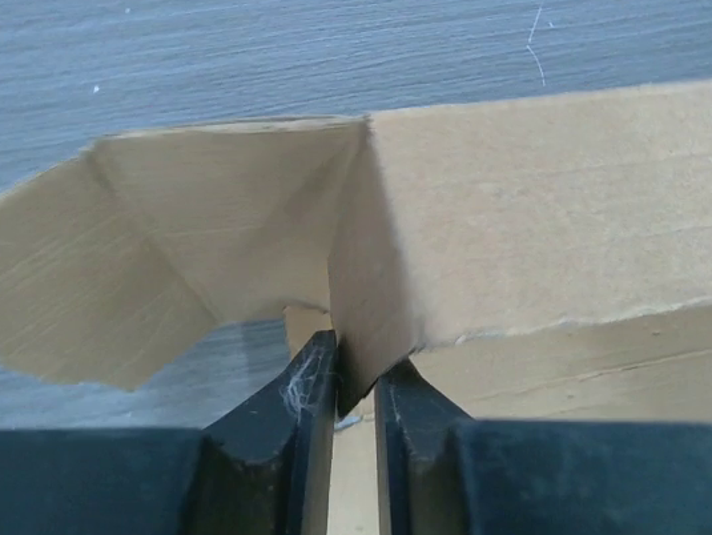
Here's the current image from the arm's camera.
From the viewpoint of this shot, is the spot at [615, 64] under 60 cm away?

yes

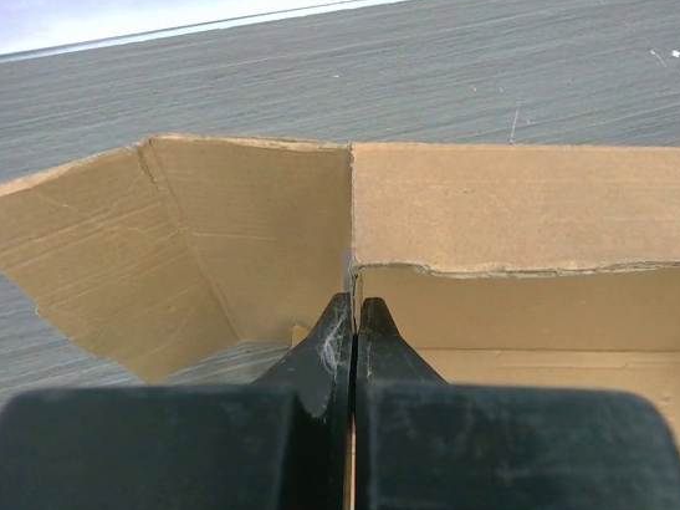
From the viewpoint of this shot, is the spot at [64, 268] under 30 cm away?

yes

